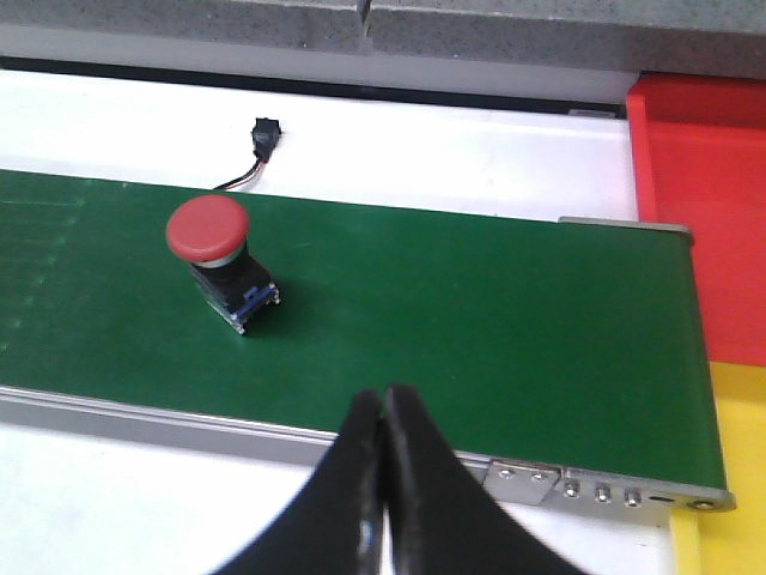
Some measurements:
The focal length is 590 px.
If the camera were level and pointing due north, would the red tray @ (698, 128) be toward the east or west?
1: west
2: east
2: east
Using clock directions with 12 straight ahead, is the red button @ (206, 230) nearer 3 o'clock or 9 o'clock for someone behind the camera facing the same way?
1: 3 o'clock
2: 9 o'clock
2: 9 o'clock
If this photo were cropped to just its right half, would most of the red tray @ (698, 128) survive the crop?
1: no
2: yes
2: yes
